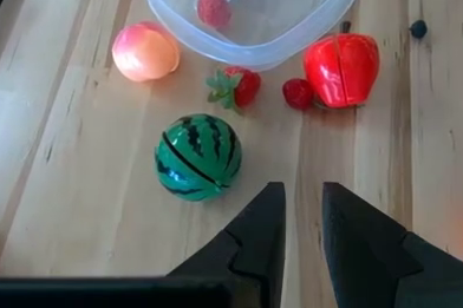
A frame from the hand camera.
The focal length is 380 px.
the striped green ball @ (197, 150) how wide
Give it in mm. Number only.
58
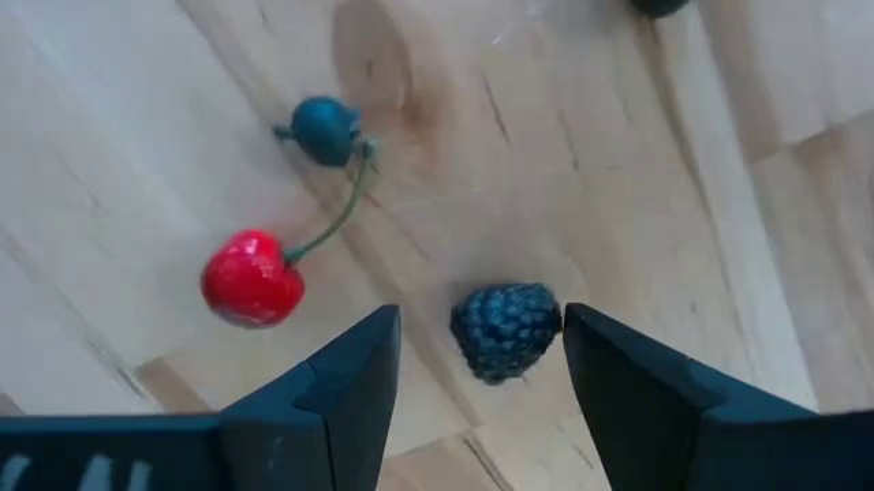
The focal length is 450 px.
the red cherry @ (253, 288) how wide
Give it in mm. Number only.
21
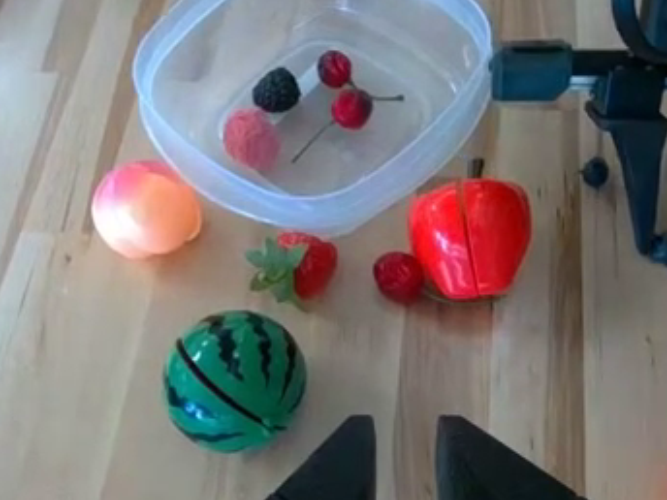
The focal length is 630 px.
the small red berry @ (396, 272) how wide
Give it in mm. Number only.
24
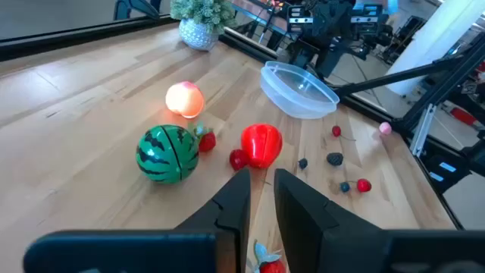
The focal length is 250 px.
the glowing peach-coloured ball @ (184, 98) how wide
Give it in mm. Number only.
53
